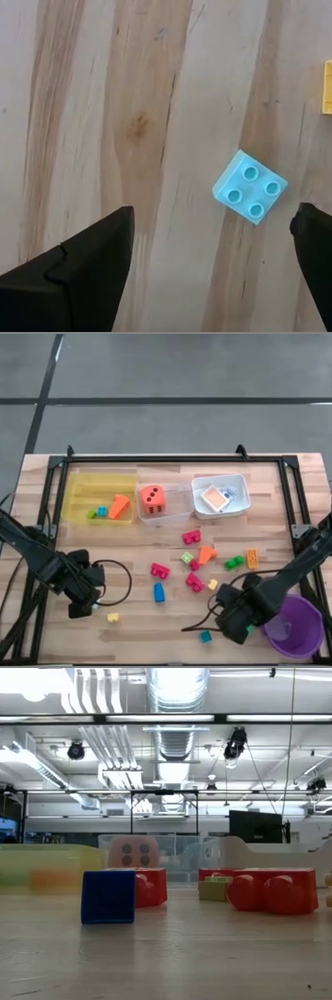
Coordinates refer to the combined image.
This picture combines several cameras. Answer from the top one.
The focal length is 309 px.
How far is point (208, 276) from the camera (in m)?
0.214
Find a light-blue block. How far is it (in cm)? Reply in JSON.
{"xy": [249, 185], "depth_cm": 17.9}
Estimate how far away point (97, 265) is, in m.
0.073
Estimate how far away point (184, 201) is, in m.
0.202
